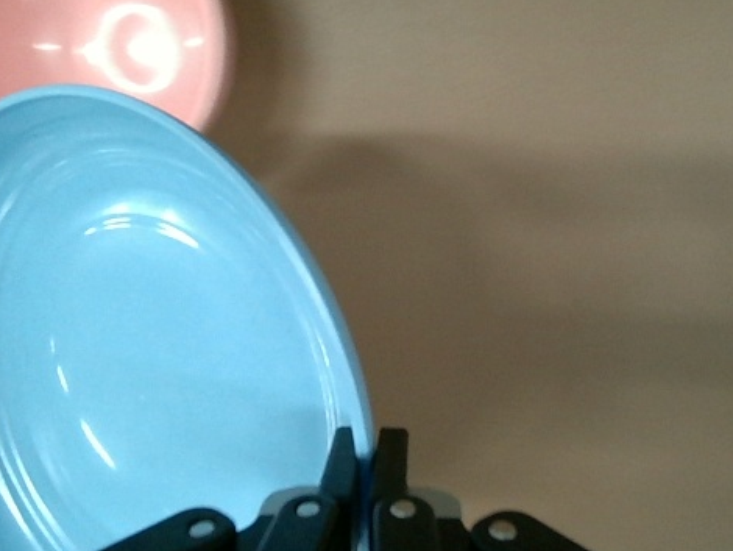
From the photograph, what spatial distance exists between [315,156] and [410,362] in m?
0.123

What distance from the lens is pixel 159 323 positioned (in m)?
0.187

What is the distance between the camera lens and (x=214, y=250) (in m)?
0.176

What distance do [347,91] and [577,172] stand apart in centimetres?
12.3

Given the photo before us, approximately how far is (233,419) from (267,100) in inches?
7.21

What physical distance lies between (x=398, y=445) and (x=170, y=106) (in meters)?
0.227

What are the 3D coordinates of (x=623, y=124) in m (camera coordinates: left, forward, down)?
(-0.124, 0.280, -0.073)

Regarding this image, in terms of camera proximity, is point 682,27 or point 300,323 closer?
point 300,323

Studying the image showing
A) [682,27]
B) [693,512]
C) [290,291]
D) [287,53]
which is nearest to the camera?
[290,291]

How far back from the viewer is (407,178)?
12.16 inches

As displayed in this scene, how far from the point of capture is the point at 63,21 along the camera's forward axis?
30.9cm

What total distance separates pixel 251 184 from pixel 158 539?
0.082 metres

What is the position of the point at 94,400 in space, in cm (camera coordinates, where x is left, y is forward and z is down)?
(8.5, 19.9, 3.9)

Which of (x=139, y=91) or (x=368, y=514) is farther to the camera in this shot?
(x=139, y=91)

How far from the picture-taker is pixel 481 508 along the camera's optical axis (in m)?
0.350

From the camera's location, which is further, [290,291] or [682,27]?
[682,27]

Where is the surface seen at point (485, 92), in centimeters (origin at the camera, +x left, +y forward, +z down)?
(-5.9, 29.0, -9.0)

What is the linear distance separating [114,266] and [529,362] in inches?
8.53

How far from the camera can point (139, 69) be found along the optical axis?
0.313 m

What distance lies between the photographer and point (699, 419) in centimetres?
31.0

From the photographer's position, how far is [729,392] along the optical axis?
11.92 inches

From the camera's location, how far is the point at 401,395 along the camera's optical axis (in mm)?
342

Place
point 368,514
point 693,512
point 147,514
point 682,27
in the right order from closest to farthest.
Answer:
1. point 368,514
2. point 147,514
3. point 682,27
4. point 693,512
